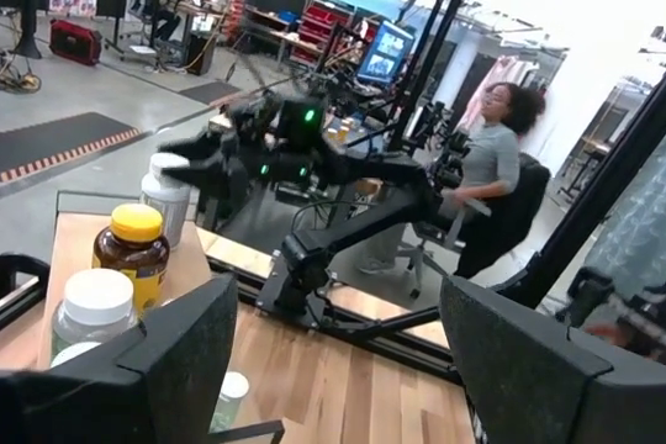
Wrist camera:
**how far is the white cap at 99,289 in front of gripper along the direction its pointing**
about 185mm

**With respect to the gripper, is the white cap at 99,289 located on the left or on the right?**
left

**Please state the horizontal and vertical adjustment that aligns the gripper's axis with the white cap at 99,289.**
left 181mm, down 102mm

